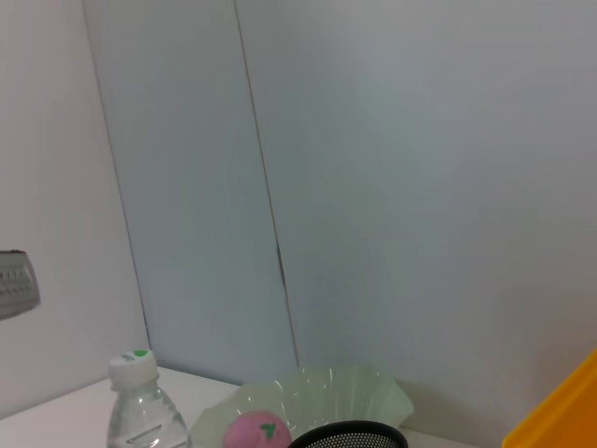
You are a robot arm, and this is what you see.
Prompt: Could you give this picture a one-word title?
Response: Tabletop

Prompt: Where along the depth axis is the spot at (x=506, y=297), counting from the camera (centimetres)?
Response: 49.2

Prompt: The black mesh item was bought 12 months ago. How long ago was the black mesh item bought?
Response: It was bought 12 months ago.

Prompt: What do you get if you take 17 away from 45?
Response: Taking 17 away from 45 leaves 28.

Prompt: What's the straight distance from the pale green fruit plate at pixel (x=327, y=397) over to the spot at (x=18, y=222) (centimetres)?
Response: 54.6

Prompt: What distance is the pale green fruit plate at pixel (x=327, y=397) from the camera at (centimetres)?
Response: 63.8

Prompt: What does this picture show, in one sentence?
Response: A clear bottle with a white cap, a pale green scalloped dish, a round pink object and a black mesh item sit on a white surface in front of plain pale panels, with something orange at the right edge.

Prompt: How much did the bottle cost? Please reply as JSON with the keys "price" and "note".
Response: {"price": null, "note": "The photo doesn't show what the bottle cost, so I can't tell."}

